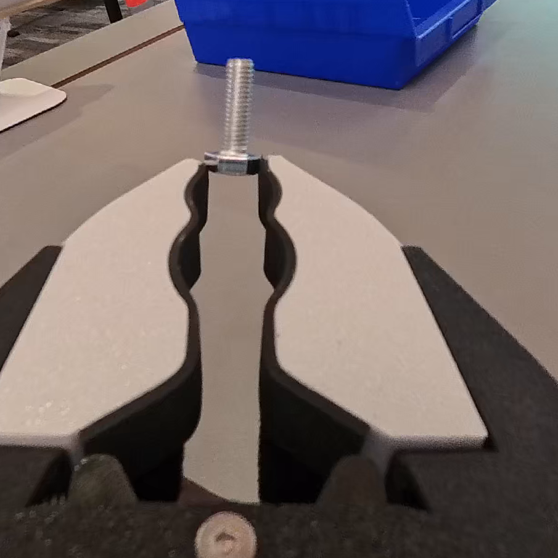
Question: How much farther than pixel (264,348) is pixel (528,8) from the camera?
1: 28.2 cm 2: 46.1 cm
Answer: 2

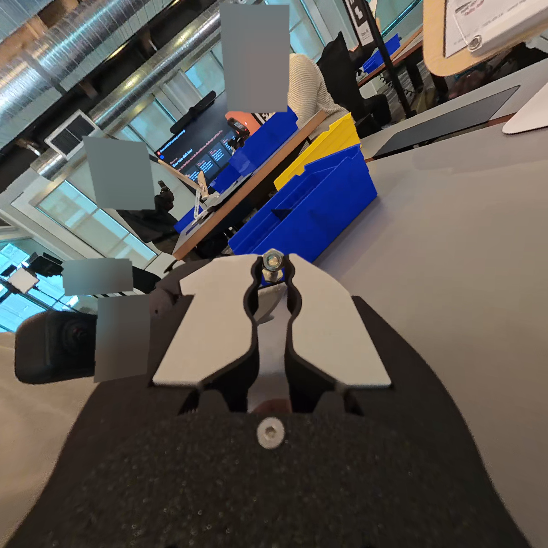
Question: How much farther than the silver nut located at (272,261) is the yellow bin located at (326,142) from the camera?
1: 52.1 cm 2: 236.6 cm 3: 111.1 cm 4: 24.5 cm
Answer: 1

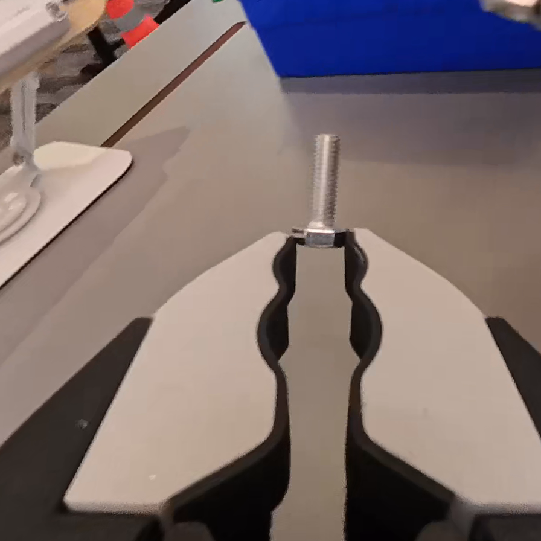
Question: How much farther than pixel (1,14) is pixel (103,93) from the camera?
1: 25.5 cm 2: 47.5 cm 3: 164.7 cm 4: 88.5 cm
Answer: 1

